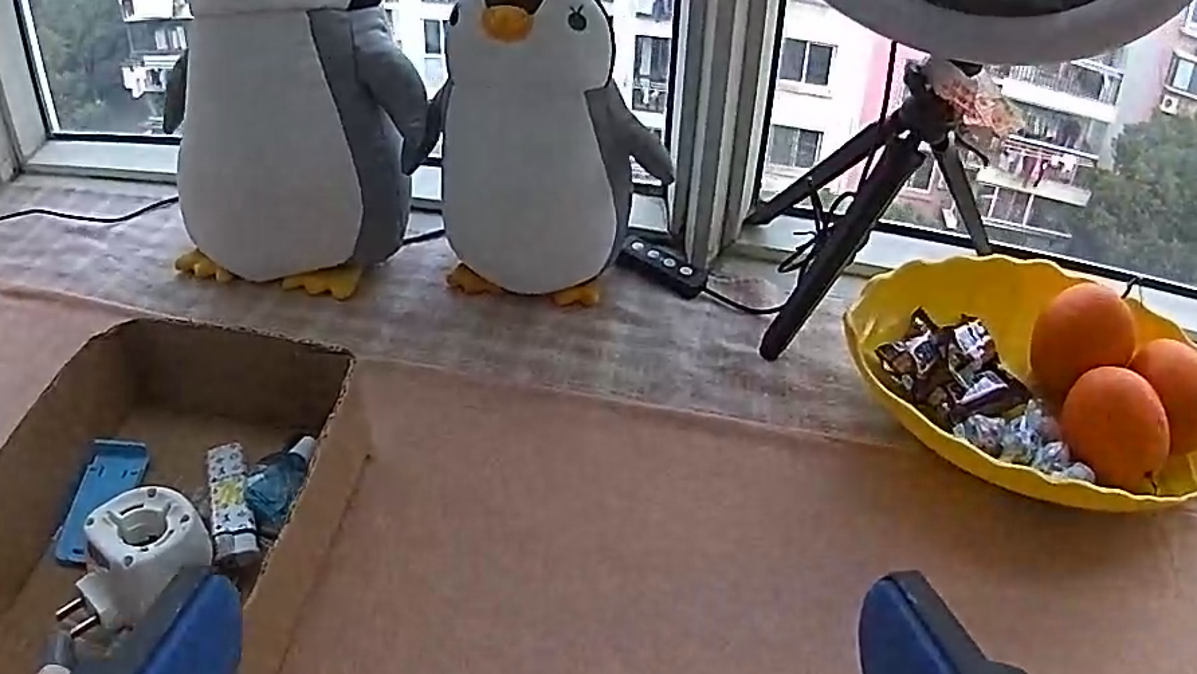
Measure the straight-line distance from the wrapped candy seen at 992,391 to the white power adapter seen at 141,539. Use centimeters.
Somewhere around 48.4 cm.
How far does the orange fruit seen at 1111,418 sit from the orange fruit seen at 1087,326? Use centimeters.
They're about 8.3 cm apart.
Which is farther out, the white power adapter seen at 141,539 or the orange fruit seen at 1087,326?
The farther one is the orange fruit.
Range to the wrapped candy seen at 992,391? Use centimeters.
The camera is 45.7 cm from the wrapped candy seen at 992,391.
